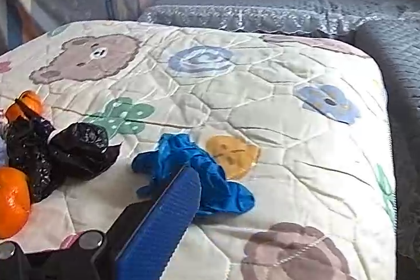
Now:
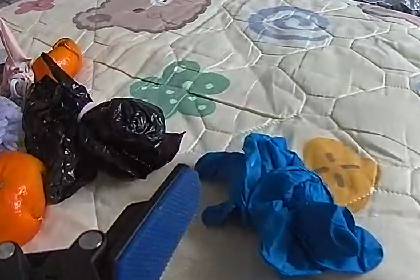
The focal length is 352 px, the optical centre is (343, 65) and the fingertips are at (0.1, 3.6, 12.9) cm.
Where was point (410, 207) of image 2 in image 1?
[281, 172]
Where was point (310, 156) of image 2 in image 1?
[210, 149]
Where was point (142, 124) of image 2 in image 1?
[92, 136]
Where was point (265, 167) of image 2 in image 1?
[172, 150]
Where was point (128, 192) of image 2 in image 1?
[88, 187]
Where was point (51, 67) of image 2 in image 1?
[22, 109]
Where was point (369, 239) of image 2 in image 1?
[243, 190]
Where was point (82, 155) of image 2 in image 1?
[53, 164]
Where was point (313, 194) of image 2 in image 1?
[202, 163]
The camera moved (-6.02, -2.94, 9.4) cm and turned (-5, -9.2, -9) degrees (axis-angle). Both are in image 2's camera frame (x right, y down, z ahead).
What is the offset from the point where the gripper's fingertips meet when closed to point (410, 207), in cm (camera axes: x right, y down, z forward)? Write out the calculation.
Match in image 1: (281, 172)
Lens distortion: too large to triangulate
Estimated depth ≈ 20.8 cm
Right of the camera ≈ 4.3 cm
Down from the camera ≈ 9.0 cm
From the fingertips = (right, down, depth) - fingertips = (4.3, 9.0, 20.8) - (0.1, 3.6, 12.9) = (4.2, 5.4, 7.9) cm
If I closed now, would that point be between the fingertips? no
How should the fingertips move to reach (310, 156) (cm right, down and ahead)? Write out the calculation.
Match in image 1: (210, 149)
Lens distortion: large, but it has little effect on this depth
Corrected for the turn = (210, 149) rotated by (5, 9.2, 9) degrees = (264, 98)
Shift in y = 98 - 156 = -58 px
Pixels from centre = 98 - 65 = 33 px
Depth = (focal length · move down - pixels from centre · move ahead) / shift = (352 · (-2.94) - 33 · 9.4) / (-58) = (-1034.88 - 310.2) / (-58) = -1345.08 / (-58) = 23.2 cm
Right of the camera = (x - centre x) · depth / focal length = (310 - 343) · 23.2 / 352 = -2.2 cm
Down from the camera = (y - centre y) · depth / focal length = (156 - 65) · 23.2 / 352 = 6.0 cm
From the fingertips = (right, down, depth) - fingertips = (-2.2, 6.0, 23.2) - (0.1, 3.6, 12.9) = (-2.3, 2.4, 10.3) cm
If I closed now, would that point be between the fingertips? no
